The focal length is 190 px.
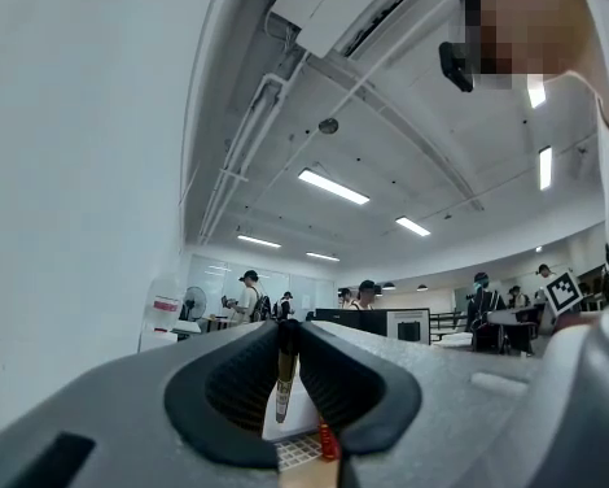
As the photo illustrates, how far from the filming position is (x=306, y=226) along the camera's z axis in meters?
6.328

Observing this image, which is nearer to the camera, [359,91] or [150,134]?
[150,134]

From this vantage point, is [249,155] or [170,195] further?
[249,155]

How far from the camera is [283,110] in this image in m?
2.379

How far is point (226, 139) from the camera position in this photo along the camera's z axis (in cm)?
262.0

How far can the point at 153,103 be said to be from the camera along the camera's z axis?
1.494 ft

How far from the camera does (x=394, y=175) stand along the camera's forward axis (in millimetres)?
3591

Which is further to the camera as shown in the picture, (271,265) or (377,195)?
(271,265)

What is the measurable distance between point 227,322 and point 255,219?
10.059 feet

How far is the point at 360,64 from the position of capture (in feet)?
5.142

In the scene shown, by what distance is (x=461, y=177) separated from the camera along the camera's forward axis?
3.135m

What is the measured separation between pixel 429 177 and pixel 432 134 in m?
1.272

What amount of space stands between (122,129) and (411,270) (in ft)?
19.889

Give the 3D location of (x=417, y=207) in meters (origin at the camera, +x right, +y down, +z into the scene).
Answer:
(2.877, -0.888, 4.567)

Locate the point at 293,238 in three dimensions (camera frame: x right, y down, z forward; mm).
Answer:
(-378, -201, 6756)

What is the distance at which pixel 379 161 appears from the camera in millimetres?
3266

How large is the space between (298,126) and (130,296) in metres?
2.876
